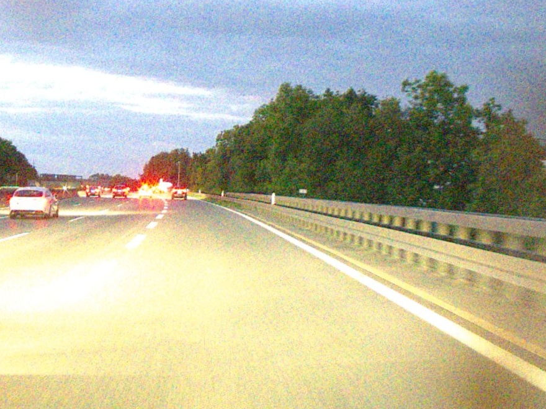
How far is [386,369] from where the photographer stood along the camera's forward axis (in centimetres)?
874

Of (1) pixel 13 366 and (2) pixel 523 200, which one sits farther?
(2) pixel 523 200

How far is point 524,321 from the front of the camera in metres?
11.4

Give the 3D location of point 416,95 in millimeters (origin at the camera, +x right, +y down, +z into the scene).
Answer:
(10578, -7660, 74323)

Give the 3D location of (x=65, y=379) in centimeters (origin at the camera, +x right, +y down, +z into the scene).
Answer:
(-166, 134, 800)

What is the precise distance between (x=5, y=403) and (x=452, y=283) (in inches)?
388

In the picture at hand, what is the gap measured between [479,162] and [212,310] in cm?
5792

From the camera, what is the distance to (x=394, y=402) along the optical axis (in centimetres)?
741

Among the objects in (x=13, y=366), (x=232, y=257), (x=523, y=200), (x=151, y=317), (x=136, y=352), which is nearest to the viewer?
(x=13, y=366)

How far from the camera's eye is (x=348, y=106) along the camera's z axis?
255 ft

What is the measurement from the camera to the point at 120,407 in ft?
23.0

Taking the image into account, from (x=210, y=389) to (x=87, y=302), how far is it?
6.11m

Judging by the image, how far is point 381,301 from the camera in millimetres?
14029

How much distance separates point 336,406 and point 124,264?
43.3 ft

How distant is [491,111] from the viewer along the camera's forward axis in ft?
256

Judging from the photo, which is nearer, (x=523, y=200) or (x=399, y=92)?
(x=523, y=200)

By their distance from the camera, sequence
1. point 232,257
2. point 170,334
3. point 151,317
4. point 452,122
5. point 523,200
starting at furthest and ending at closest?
point 452,122, point 523,200, point 232,257, point 151,317, point 170,334

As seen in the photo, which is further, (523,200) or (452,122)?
(452,122)

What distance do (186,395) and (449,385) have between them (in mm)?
2110

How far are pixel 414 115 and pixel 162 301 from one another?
2303 inches

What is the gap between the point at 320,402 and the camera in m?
7.33

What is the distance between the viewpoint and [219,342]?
10046 mm

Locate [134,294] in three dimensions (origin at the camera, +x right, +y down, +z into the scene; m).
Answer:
(-2.00, 1.24, 14.44)
